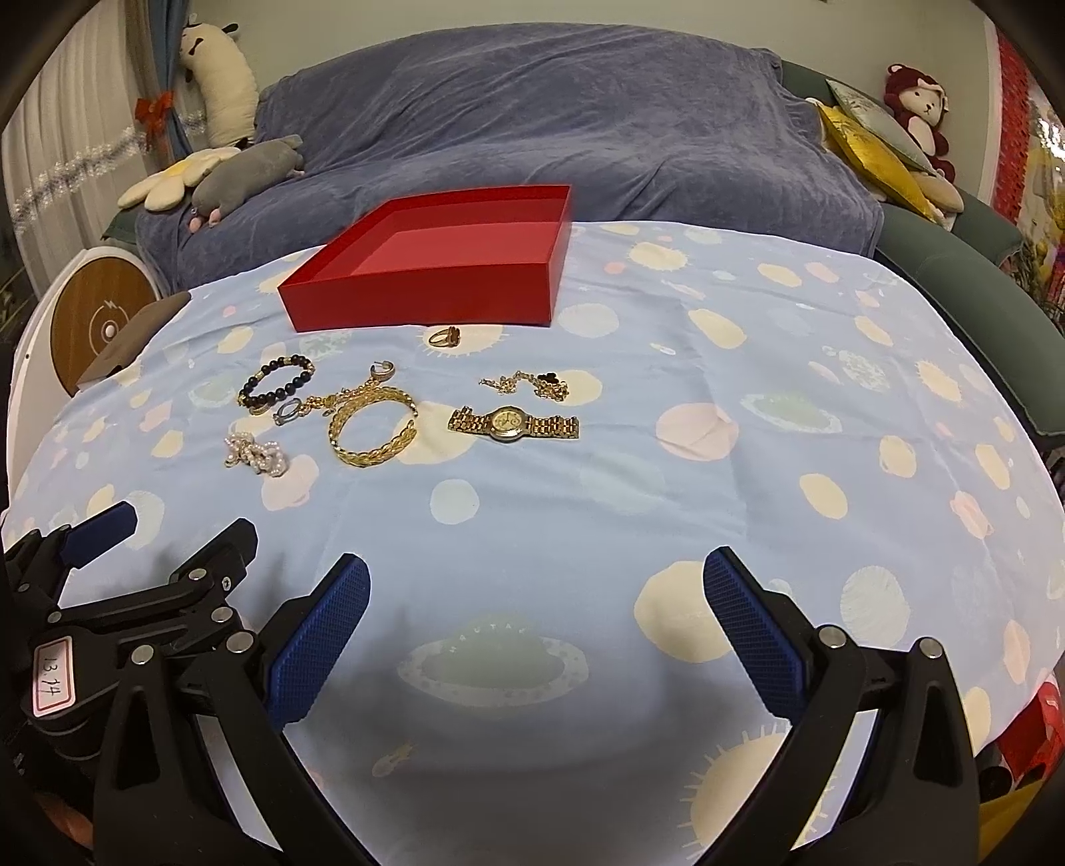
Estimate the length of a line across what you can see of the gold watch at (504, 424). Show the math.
True span ≈ 7.4 cm
Edges: (448, 424), (578, 424)
Span in the image = 578 − 448 = 130 px
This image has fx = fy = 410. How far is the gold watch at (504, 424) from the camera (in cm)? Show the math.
Distance from the camera = focal length × true span ÷ span in the image = 410 × 7.4 ÷ 130 = 23.3 cm
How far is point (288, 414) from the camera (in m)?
0.25
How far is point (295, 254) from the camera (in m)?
0.47
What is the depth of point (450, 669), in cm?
14.0
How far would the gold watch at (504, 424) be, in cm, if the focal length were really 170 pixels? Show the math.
Distance from the camera = focal length × true span ÷ span in the image = 170 × 7.4 ÷ 130 = 9.7 cm
